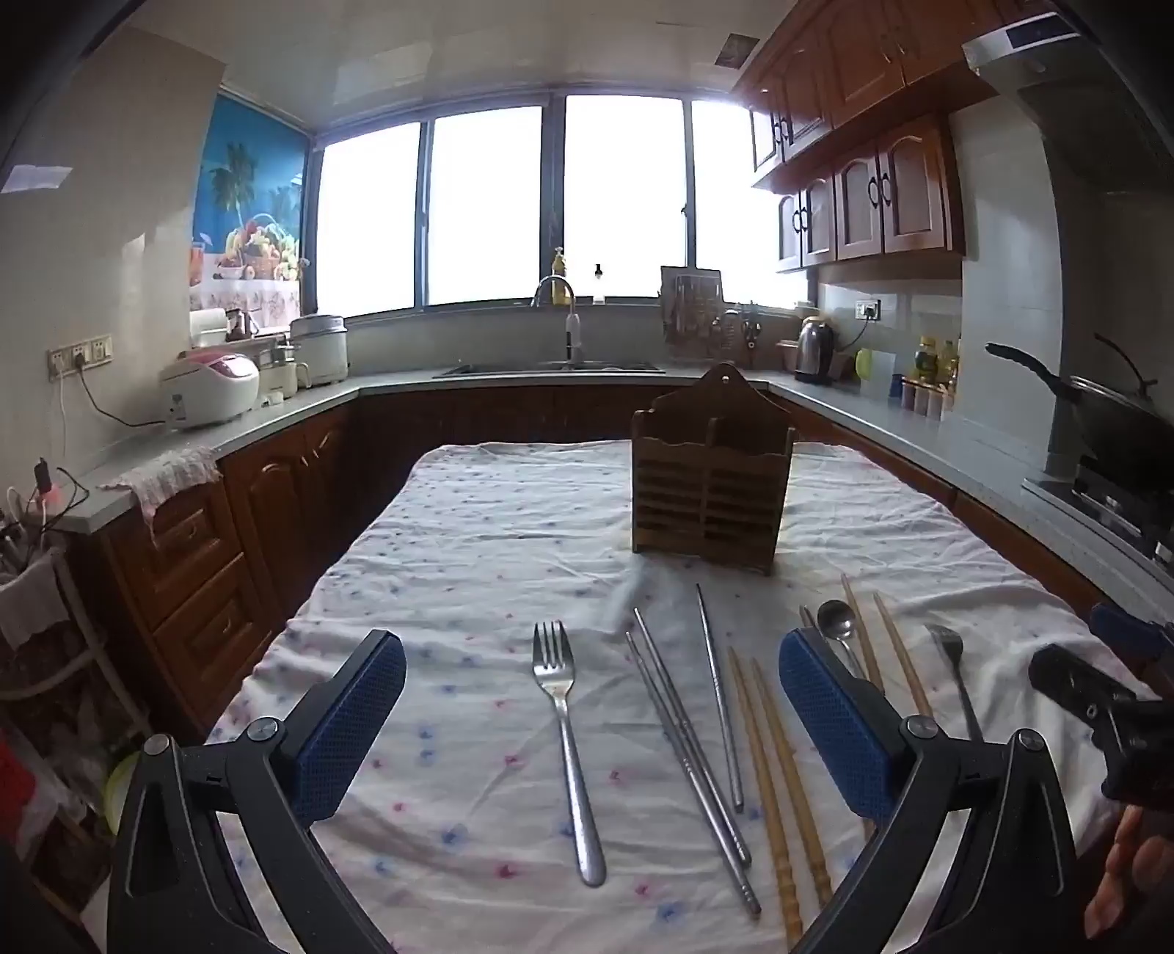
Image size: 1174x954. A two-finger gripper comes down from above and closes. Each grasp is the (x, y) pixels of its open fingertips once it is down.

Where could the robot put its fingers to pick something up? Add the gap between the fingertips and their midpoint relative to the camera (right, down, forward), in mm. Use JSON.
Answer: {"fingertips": [[516, 635], [594, 640]], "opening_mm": 58, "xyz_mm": [-29, 99, 320]}

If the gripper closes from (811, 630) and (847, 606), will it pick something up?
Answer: Yes

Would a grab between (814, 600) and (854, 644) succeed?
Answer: Yes

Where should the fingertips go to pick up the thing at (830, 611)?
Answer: [[806, 612], [865, 630]]

